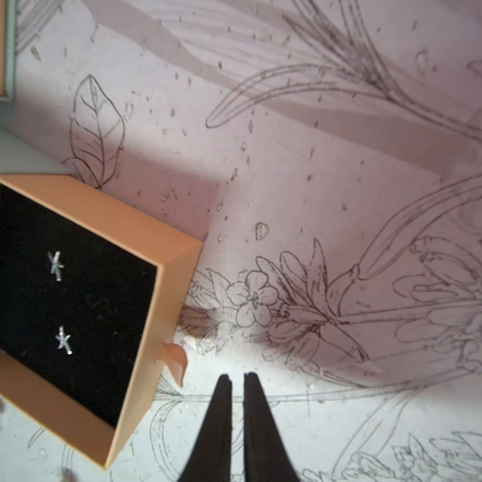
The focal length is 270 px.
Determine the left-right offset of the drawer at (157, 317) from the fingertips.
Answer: Roughly 2.8 cm left.
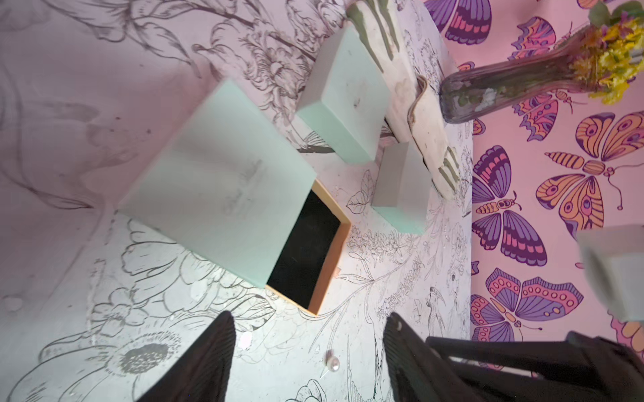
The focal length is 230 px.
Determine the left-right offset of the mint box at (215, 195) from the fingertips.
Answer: Roughly 5.5 cm left.
